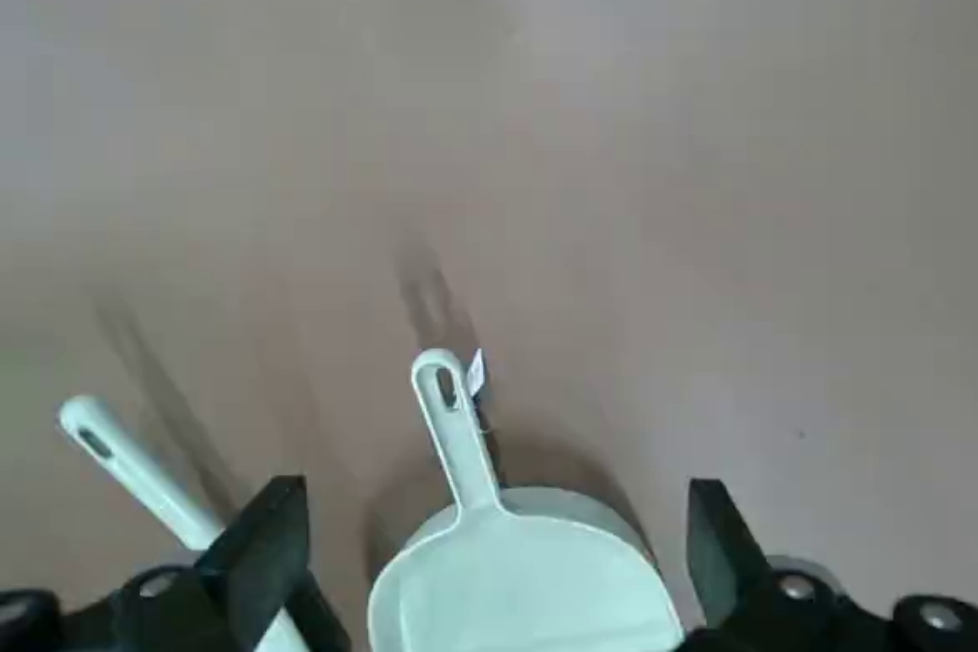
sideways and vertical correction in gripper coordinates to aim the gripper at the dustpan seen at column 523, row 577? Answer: It's 0.007 meters to the left and 0.224 meters down in the gripper's frame.
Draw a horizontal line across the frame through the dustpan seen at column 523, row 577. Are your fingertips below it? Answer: No.
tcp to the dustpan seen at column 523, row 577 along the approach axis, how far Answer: 0.318 meters ahead.
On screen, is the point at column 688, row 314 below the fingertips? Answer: No.
